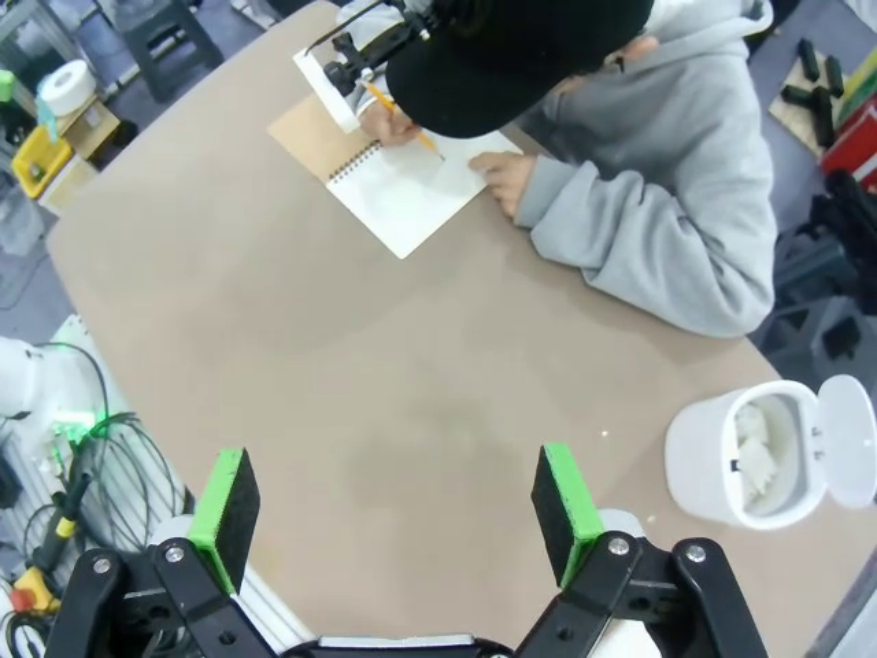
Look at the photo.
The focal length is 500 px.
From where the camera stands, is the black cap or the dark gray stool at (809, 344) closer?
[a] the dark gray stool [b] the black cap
[b]
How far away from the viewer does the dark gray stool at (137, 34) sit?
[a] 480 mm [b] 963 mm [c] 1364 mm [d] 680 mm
[c]
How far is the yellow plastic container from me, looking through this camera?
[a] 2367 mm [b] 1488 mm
[b]
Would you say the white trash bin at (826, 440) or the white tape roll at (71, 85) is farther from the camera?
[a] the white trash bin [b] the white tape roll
[b]
